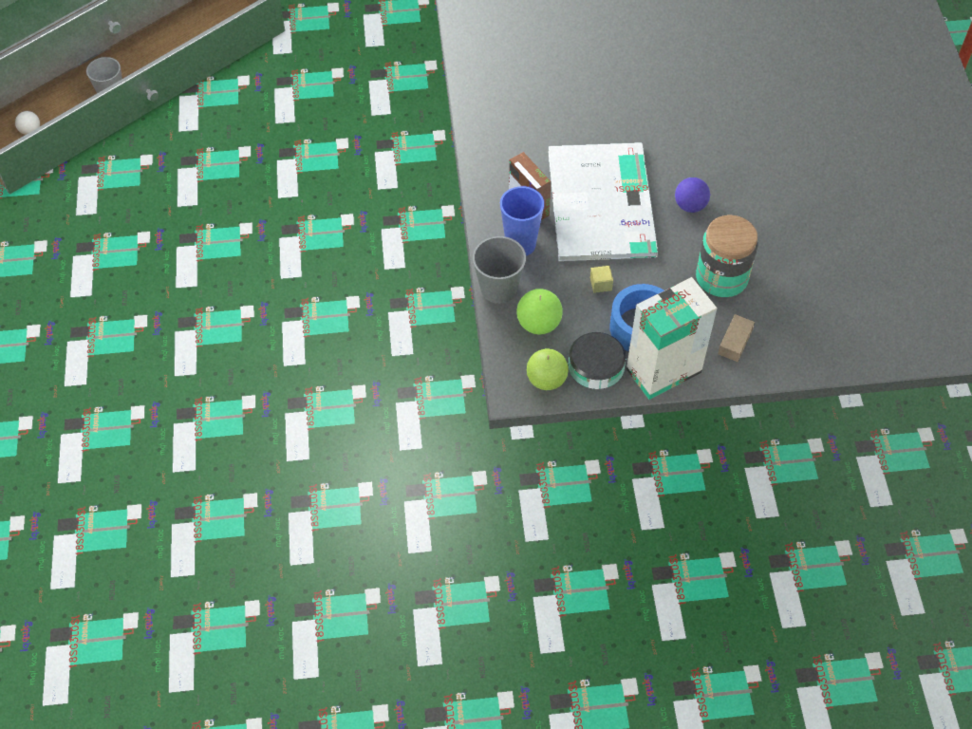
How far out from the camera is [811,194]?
224.1cm

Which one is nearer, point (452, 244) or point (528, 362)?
point (528, 362)

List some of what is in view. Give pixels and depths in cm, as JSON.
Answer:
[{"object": "jar", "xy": [727, 255], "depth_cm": 204.1}, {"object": "cup", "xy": [498, 268], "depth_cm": 214.2}]

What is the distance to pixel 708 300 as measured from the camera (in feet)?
6.288

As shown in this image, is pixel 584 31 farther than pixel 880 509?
No

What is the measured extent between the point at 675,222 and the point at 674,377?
318 mm

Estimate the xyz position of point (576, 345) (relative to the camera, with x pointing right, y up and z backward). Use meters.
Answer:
(0.136, 0.029, -2.043)

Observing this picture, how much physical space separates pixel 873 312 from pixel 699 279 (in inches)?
10.80

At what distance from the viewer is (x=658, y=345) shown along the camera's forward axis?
6.266 feet

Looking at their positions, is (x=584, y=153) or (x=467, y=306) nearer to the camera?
(x=584, y=153)

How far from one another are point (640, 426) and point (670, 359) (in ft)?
3.052

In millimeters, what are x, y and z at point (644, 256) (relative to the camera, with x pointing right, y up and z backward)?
(254, 172, -2173)

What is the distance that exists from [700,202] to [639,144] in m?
0.171

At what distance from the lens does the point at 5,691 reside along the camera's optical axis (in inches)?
101.42

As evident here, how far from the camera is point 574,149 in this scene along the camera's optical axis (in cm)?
227.8

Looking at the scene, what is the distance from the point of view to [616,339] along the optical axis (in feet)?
6.730

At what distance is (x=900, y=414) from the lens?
9.487ft

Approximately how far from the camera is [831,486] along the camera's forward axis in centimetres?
280.1
